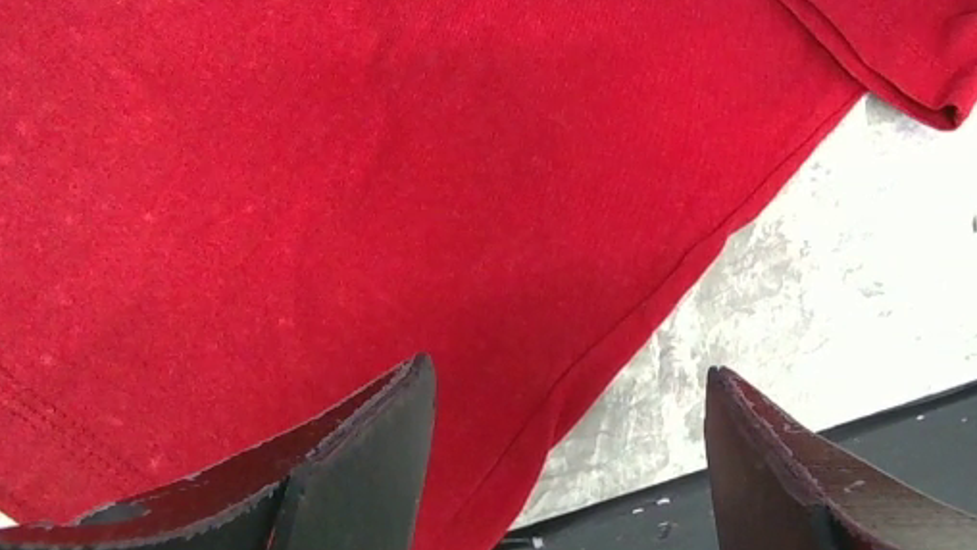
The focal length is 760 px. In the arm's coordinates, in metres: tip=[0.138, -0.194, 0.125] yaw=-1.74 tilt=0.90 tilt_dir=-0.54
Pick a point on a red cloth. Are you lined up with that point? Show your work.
Red cloth: pixel (350, 99)
Where the gripper would land if lowered straight down: (440, 324)
Error right in the picture ≈ -0.028 m
Error up in the picture ≈ 0.071 m
Picture right, in the arm's axes = (cos(yaw), sin(yaw)) = (cos(-1.74), sin(-1.74)) = (-0.168, -0.986)
Picture up, in the arm's axes = (-sin(yaw), cos(yaw)) = (0.986, -0.168)
Move = error right × picture right + error up × picture up = -0.028 × (-0.168, -0.986) + 0.071 × (0.986, -0.168) = (0.075, 0.016) m
Target = tip + move = (0.138, -0.194) + (0.075, 0.016) = (0.213, -0.178) m
Length of the move = √(0.075² + 0.016²) = 0.077 m
Lined up (within 0.02 m)? 0.077 ≥ 0.02, so no
